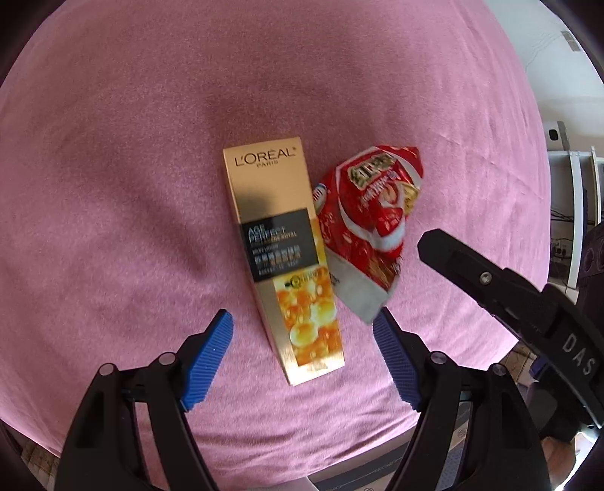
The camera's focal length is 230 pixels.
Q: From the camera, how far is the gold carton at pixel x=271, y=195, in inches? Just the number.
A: 3.6
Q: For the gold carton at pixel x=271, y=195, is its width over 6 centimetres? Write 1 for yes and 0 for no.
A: 0
